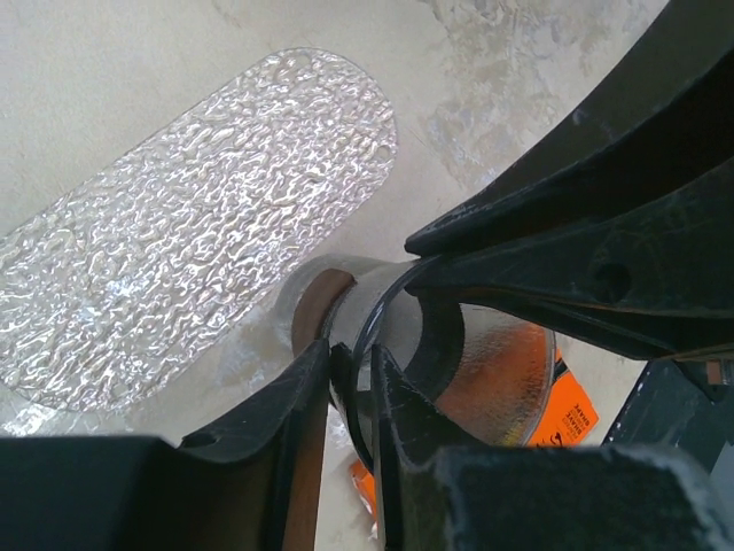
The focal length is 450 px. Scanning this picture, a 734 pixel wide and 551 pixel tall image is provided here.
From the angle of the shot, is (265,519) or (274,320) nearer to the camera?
(265,519)

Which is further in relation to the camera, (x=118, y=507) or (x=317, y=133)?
(x=317, y=133)

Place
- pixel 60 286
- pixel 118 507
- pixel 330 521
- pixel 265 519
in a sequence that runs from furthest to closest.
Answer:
1. pixel 330 521
2. pixel 60 286
3. pixel 265 519
4. pixel 118 507

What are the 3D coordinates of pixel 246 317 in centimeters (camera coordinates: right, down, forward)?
(-8.1, 2.4, 28.0)

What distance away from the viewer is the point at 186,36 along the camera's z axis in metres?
0.286

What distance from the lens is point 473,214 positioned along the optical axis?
127 mm

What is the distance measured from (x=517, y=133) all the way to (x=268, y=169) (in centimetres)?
21.5

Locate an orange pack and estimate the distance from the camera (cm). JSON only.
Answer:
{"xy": [574, 408], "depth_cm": 33.7}

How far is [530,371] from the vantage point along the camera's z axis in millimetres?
173

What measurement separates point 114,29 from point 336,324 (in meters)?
0.251

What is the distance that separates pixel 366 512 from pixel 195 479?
28.8cm

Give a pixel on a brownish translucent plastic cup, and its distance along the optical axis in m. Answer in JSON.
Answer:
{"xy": [344, 293], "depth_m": 0.166}

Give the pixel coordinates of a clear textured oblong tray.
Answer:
[196,231]

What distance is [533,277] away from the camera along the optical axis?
10.5 cm

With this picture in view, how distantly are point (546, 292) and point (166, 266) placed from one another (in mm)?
233

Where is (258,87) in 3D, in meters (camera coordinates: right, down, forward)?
(-0.078, -0.128, 0.299)

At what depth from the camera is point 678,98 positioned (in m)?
0.077

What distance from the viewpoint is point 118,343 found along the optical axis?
0.829 feet

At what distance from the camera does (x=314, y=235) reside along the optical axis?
0.992 ft

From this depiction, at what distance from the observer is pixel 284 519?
6.6 centimetres
